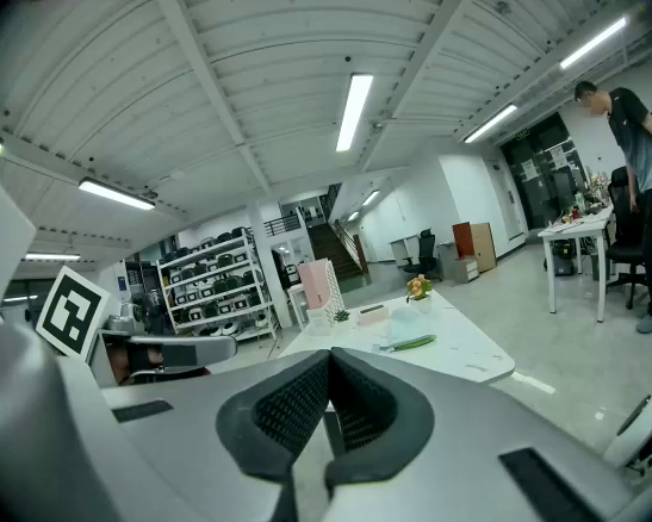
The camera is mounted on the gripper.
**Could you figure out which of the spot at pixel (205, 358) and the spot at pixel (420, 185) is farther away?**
the spot at pixel (420, 185)

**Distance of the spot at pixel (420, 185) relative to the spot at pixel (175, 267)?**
My estimate is 5.33 m.

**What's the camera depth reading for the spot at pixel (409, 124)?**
Somewhere near 2.35 m.

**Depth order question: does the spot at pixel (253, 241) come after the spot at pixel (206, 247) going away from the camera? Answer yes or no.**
Yes.

